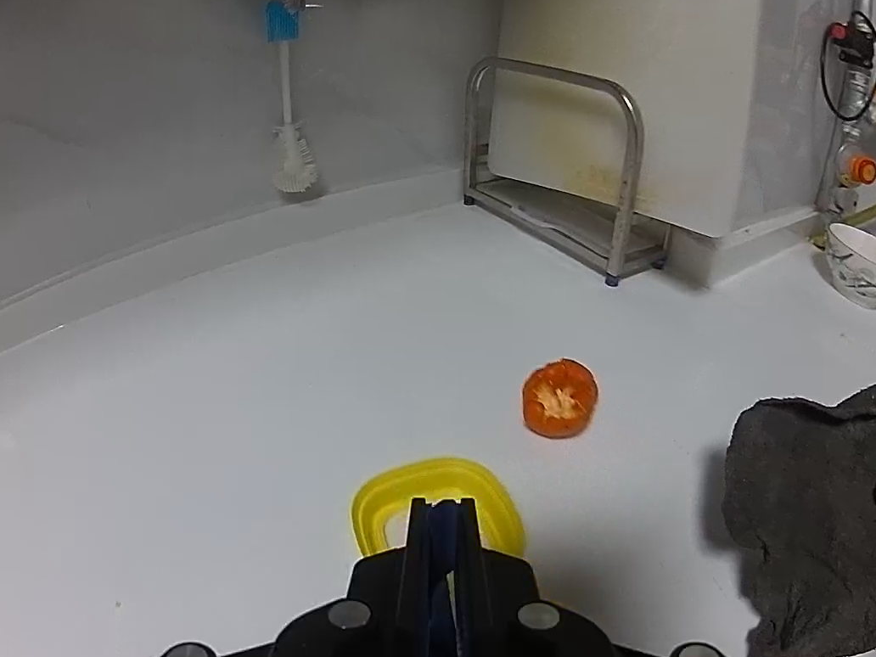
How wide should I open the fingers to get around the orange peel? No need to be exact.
0.04 m.

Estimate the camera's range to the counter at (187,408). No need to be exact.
0.31 m.

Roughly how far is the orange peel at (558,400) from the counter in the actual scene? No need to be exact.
0.23 m.

